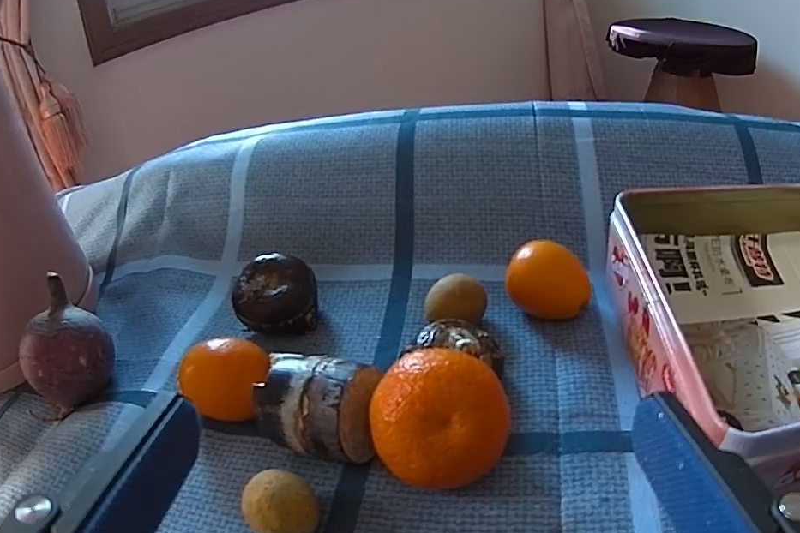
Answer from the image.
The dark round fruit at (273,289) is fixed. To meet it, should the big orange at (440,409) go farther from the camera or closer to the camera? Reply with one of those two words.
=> farther
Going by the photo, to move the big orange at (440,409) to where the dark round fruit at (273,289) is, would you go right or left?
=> left
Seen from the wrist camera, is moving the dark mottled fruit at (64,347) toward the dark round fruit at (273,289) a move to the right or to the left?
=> right
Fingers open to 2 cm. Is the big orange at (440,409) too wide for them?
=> yes
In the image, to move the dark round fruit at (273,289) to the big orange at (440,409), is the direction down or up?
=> down
